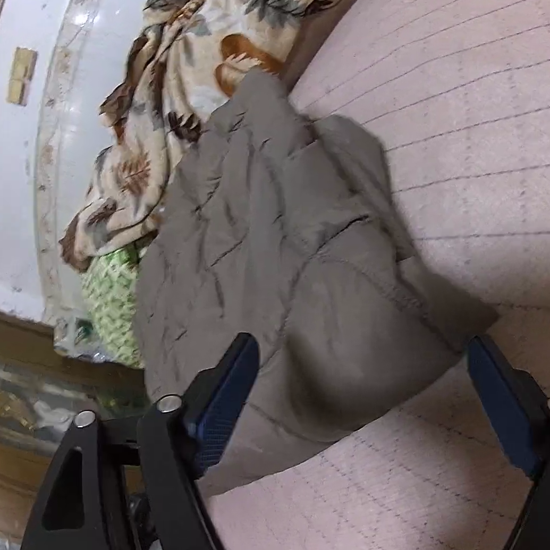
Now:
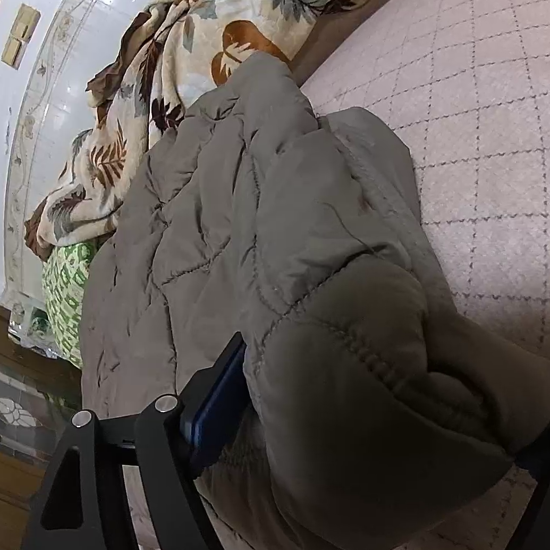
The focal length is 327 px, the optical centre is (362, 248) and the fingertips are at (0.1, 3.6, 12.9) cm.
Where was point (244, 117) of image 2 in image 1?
[252, 128]
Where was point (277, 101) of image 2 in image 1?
[279, 119]
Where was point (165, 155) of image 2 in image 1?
[195, 167]
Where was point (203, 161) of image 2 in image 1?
[226, 167]
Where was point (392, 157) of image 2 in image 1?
[366, 148]
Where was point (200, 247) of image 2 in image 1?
[231, 232]
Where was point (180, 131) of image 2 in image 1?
[202, 144]
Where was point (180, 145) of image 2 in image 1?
[205, 156]
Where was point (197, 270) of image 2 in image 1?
[234, 249]
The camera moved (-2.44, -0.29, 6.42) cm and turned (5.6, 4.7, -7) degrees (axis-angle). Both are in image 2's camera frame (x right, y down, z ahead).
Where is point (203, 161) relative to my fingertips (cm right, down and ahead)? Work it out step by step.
Match in image 1: (226, 167)
Lens distortion: large, but it has little effect on this depth
With the camera's turn undone = (226, 167) rotated by (-5.6, -4.7, 7) degrees = (206, 180)
Parallax in y = 180 - 161 = 19 px
Pixels from centre = 180 - 248 = -68 px
Depth = (focal length × move down - pixels from centre × move ahead) / parallax = (327 × (-0.29) - (-68) × 6.42) / 19 = (-94.83 - (-436.56)) / 19 = 341.73 / 19 = 18.0 cm
Right of the camera ≈ -9.9 cm
Down from the camera ≈ -5.4 cm
From the fingertips = (right, down, depth) - fingertips = (-9.9, -5.4, 18.0) - (0.1, 3.6, 12.9) = (-10.0, -9.0, 5.1) cm
If I closed now, would that point be between the fingertips? no
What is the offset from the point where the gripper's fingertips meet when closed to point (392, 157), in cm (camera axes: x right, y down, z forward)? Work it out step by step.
Match in image 1: (366, 148)
Lens distortion: small
With the camera's turn undone = (366, 148) rotated by (-5.6, -4.7, 7) degrees = (349, 181)
Parallax in x = 349 - 392 = -43 px
Pixels from centre = 349 - 362 = -13 px
Depth = (focal length × move right - pixels from centre × move ahead) / parallax = (327 × (-2.44) - (-13) × 6.42) / (-43) = (-797.88 - (-83.46)) / (-43) = -714.42 / (-43) = 16.6 cm
Right of the camera ≈ 1.6 cm
Down from the camera ≈ -4.8 cm
From the fingertips = (right, down, depth) - fingertips = (1.6, -4.8, 16.6) - (0.1, 3.6, 12.9) = (1.5, -8.4, 3.7) cm
If I closed now, would that point be between the fingertips? no
